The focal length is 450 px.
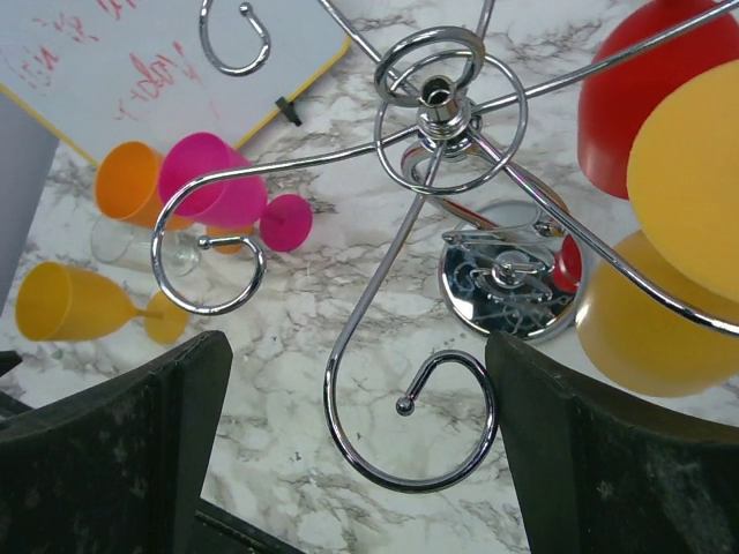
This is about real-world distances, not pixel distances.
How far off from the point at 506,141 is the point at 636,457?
0.472m

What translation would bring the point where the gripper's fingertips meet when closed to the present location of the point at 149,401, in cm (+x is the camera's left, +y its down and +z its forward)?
(4.2, 0.6, -5.3)

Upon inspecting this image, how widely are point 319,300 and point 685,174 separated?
17.20 inches

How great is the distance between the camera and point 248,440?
53.6cm

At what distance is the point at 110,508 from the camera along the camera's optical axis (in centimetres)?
8.2

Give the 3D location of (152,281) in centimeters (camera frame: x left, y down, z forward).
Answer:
(30.8, 0.1, 63.1)

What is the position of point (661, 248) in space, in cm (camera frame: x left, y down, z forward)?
(-8.2, -0.9, 12.8)

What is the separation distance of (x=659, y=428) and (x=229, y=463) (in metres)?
0.557

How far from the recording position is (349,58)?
22.74 inches

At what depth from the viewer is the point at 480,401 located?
0.453 metres

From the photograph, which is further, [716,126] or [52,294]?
[52,294]

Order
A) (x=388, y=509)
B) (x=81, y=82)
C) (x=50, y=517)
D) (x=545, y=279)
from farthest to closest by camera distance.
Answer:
(x=81, y=82)
(x=388, y=509)
(x=545, y=279)
(x=50, y=517)

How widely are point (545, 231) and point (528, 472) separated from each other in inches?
14.27

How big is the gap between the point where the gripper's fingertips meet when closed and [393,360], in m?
0.350

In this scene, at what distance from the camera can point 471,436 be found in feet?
1.477

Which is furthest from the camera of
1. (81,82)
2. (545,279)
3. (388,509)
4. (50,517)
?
(81,82)

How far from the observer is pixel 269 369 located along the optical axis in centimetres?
54.2

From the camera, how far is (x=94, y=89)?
1.705 feet

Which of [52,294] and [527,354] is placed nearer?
[527,354]

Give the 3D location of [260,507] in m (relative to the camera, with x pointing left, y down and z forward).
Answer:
(0.130, 0.261, 0.517)

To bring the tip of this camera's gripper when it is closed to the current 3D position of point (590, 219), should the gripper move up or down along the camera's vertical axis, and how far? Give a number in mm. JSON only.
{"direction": "up", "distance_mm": 79}

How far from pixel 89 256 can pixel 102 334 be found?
0.243 metres

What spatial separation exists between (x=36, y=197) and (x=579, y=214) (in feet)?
2.845

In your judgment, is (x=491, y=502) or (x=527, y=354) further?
(x=491, y=502)

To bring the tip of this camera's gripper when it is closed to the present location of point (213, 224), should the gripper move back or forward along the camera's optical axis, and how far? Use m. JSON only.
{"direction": "forward", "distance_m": 0.291}

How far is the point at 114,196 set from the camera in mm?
472

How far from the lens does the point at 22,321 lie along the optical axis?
468 mm
